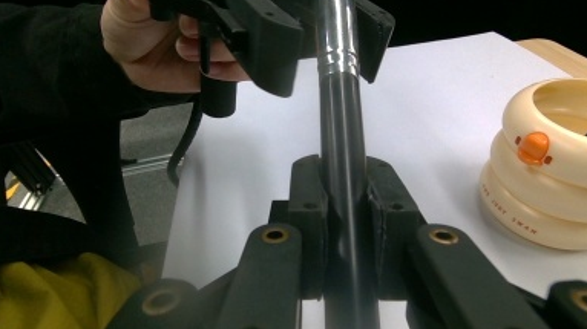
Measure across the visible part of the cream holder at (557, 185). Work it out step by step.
Real span ≈ 12.4 cm
Opposite edges: (557, 80), (557, 247)
Apparent span = 247 − 80 = 167 px
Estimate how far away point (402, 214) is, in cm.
6.9
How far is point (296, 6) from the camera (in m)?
0.173
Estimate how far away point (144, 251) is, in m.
0.437
